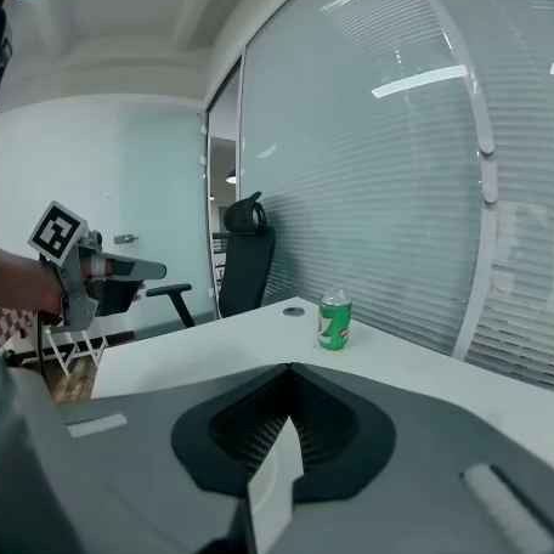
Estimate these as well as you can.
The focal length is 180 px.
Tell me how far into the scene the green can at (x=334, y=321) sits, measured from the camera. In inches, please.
Roughly 13 in.
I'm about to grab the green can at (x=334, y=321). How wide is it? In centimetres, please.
Roughly 6 cm.
